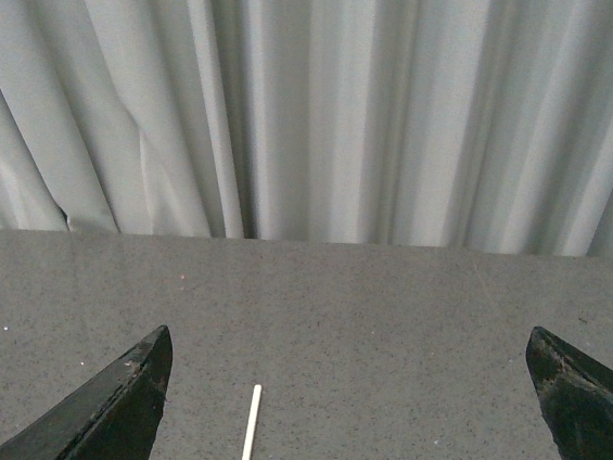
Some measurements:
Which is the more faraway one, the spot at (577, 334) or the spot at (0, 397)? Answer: The spot at (577, 334) is the farther one.
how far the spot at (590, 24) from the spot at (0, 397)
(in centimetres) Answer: It comes to 78 cm.
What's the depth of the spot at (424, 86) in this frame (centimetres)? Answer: 60 cm.
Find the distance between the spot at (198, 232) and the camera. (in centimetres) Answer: Depth: 72 cm.
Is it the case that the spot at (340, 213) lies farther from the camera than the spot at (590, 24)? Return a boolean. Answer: True
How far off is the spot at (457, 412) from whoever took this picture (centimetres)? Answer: Somewhere near 41 cm.
